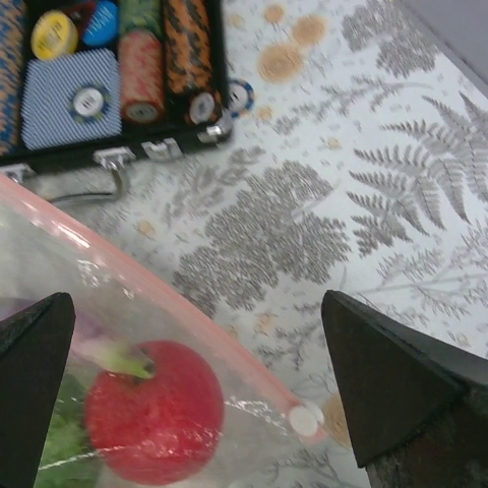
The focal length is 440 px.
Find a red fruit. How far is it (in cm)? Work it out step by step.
Location: (155, 395)
Endpoints: (103, 453), (216, 377)
Span in pixels = sqrt((216 - 103)**2 + (453 - 377)**2) = 136 px
Real span ~ 7.2 cm
Depth = focal length * real span / span in pixels = 440 * 7.2 / 136 = 23.3 cm
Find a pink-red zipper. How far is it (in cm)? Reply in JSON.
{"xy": [119, 264], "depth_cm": 25.1}
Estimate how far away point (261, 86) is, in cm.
39.6
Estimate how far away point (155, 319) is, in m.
0.25
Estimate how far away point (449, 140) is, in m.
0.35
